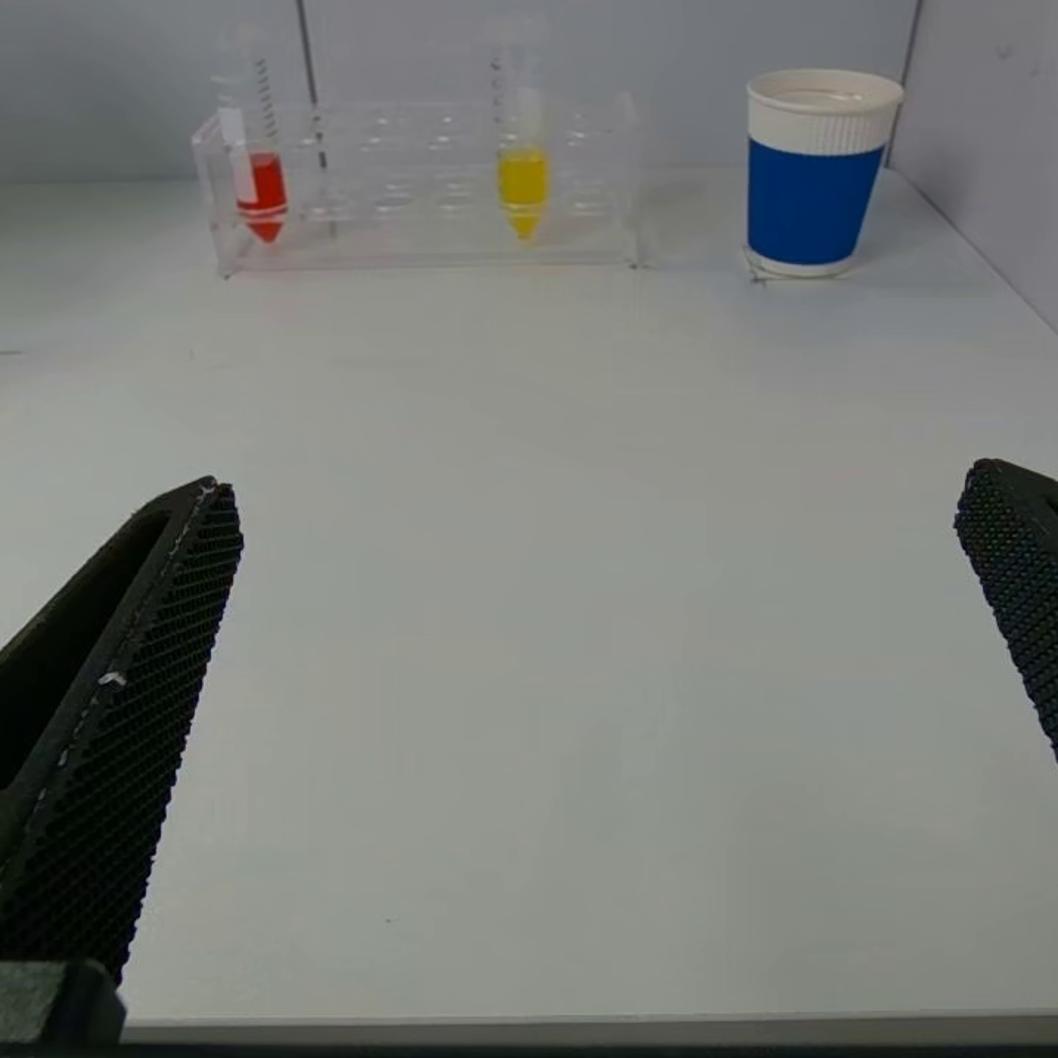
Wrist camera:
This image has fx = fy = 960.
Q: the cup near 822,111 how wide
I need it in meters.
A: 0.063 meters.
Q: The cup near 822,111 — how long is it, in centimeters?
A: 10.9 centimeters.
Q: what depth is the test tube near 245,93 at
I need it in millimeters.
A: 493 millimeters.
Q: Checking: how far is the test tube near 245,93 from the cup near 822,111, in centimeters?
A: 29.0 centimeters.
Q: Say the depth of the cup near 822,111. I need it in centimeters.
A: 45.9 centimeters.
